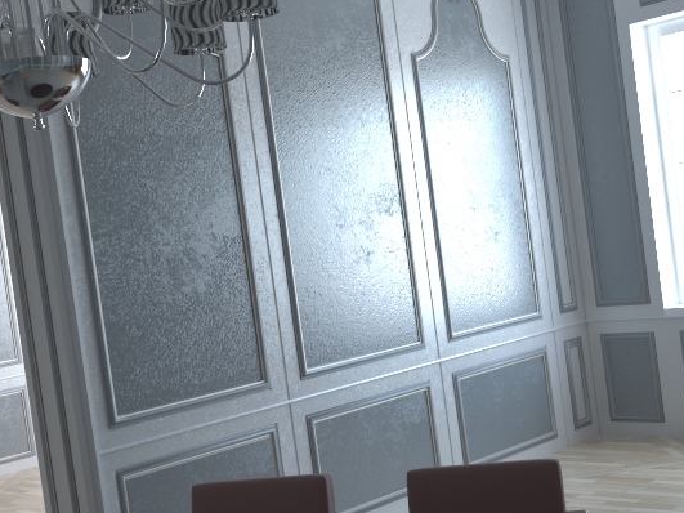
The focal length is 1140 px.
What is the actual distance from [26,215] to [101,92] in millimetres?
550

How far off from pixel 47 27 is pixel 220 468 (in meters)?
2.78

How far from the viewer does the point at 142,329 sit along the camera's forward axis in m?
4.38

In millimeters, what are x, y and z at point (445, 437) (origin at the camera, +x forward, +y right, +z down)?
(5618, 507, 892)

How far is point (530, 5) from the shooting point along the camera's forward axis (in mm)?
6439

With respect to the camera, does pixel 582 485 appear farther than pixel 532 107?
No

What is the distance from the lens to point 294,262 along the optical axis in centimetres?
499

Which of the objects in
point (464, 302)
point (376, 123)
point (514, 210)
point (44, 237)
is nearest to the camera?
point (44, 237)

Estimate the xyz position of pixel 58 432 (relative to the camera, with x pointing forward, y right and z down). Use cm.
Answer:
(425, -106, 66)

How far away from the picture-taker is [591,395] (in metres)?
6.58

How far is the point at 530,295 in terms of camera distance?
6.22 metres

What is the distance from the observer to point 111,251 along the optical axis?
170 inches

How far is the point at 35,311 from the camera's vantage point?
427 cm

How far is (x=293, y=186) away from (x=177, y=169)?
64cm

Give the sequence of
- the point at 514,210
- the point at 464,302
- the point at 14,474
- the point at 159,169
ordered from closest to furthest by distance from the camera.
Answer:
1. the point at 159,169
2. the point at 464,302
3. the point at 514,210
4. the point at 14,474

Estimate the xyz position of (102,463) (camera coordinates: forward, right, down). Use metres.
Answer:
(4.21, -0.89, 0.77)

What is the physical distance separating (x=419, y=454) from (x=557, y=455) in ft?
3.54

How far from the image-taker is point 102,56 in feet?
14.3

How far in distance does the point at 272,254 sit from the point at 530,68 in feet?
7.38

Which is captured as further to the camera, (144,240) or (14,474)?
(14,474)

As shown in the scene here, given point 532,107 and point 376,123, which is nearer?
point 376,123

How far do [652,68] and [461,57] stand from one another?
3.77 feet

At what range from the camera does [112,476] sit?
13.9ft
